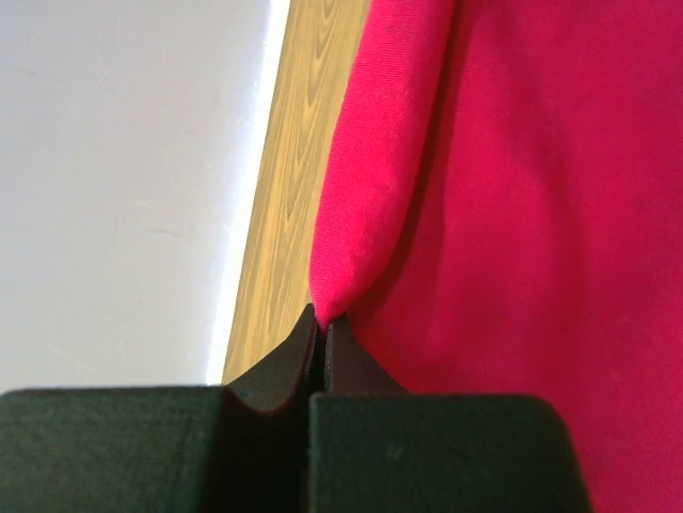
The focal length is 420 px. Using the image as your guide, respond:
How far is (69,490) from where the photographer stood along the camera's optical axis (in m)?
0.029

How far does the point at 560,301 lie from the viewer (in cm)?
13.3

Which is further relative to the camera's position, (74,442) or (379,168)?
(379,168)

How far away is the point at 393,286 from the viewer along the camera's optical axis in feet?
0.476

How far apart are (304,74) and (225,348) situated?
0.891 ft

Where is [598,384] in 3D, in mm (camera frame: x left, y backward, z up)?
(-77, -125, -37)

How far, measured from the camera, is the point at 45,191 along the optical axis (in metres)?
0.318

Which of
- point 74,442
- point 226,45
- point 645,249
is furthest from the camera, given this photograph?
point 226,45

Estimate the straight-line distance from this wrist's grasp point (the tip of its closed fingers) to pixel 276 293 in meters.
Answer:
0.210

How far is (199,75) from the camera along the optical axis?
14.23 inches

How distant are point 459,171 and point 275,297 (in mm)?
235

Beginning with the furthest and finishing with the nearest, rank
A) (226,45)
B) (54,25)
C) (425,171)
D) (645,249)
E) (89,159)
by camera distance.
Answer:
(226,45) > (89,159) > (54,25) > (425,171) > (645,249)

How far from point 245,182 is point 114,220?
12.0 cm

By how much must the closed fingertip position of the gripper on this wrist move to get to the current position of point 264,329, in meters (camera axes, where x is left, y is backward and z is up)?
(0.064, -0.217, -0.041)

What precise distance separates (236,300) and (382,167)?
12.00 inches

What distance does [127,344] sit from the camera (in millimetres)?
394

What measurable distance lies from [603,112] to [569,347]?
0.247ft

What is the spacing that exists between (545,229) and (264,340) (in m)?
0.278

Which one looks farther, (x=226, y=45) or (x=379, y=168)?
(x=226, y=45)

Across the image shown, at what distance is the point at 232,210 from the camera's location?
415 mm

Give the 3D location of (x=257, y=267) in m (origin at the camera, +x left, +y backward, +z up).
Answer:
(0.078, -0.379, -0.006)

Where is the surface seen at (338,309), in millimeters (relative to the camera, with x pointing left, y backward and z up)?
(2, -134, -15)

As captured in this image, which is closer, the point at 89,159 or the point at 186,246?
the point at 89,159

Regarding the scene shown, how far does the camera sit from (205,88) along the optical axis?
36.8cm

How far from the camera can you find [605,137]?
0.131 m

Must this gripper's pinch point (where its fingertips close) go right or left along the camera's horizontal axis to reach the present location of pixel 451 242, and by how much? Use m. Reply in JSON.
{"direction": "right", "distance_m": 0.045}

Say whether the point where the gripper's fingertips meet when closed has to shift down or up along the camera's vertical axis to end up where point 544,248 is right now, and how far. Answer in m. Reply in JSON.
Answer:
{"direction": "up", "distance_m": 0.023}
